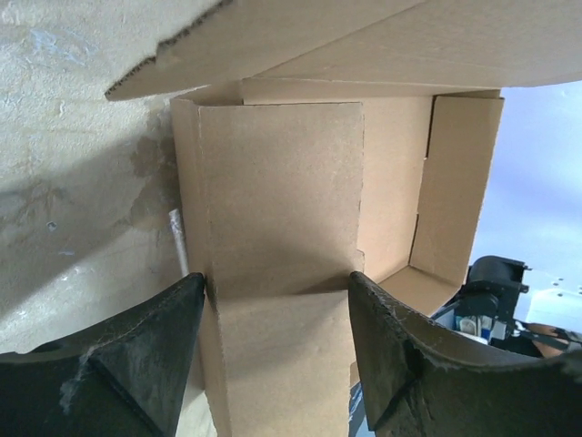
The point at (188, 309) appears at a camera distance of 0.12 m.
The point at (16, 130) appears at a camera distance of 0.13 m.
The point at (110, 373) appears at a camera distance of 0.07 m.
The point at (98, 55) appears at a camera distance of 0.15 m.
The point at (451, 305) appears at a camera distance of 0.52 m.
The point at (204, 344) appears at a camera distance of 0.19 m.
